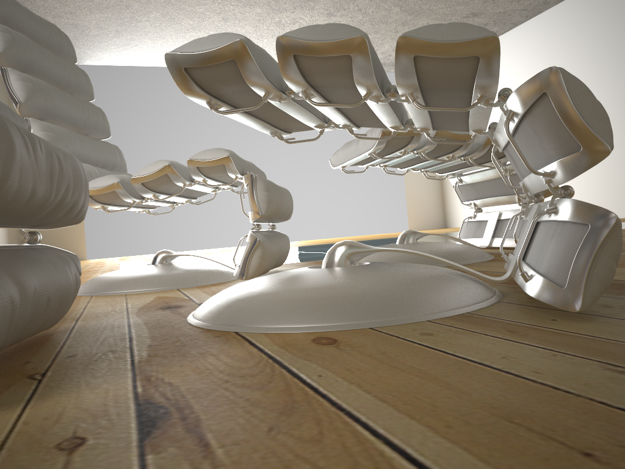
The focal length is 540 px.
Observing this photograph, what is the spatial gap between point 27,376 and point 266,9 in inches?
217

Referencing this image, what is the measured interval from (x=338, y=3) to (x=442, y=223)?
13.4 ft

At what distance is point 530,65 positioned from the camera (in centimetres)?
655

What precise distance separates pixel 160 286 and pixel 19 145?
992mm

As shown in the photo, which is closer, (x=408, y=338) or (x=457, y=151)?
(x=408, y=338)

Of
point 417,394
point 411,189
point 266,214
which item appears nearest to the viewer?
point 417,394

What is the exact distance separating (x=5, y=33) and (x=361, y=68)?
52.3 inches

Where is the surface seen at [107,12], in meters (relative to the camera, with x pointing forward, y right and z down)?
(5.35, -2.03, -2.03)

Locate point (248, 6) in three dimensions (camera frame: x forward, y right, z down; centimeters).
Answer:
(548, -65, -214)

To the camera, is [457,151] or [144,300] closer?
[144,300]

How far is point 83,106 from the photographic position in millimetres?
1860

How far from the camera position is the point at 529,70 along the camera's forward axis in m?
6.58

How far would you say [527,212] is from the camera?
3.36 ft

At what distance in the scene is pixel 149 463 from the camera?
0.33 meters

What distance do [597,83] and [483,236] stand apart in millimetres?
4714

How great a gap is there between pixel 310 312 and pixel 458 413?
383 mm

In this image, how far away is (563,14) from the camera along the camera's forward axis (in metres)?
6.04

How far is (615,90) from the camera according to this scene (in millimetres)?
5484

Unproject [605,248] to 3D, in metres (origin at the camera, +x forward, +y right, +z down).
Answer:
(0.62, 0.33, 0.03)

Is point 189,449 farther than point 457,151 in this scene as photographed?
No

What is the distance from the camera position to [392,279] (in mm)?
815

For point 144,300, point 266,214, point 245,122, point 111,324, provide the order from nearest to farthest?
point 111,324, point 245,122, point 144,300, point 266,214

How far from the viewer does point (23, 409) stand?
0.46 m
